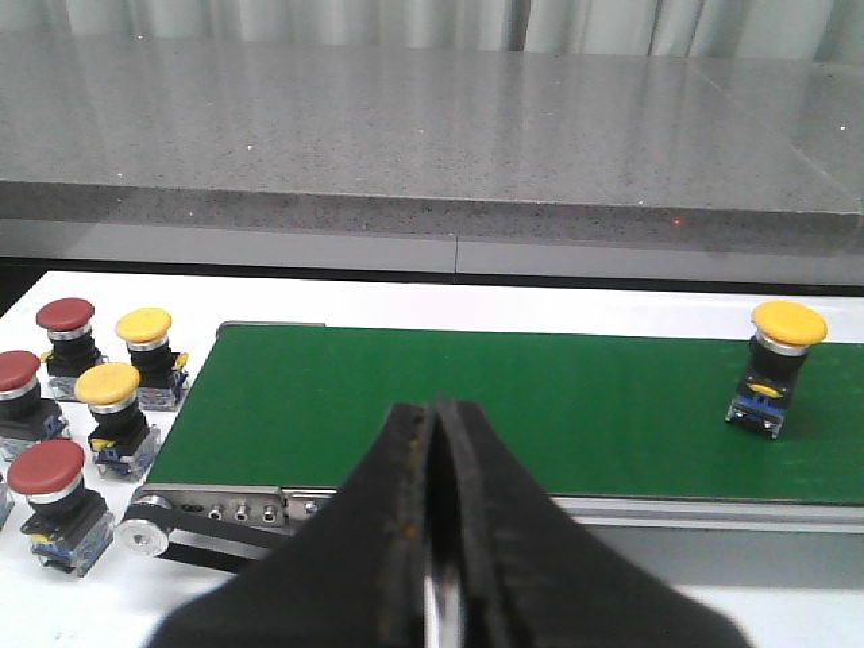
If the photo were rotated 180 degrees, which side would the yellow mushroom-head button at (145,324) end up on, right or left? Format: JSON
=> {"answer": "right"}
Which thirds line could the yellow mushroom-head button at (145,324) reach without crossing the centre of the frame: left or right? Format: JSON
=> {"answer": "left"}
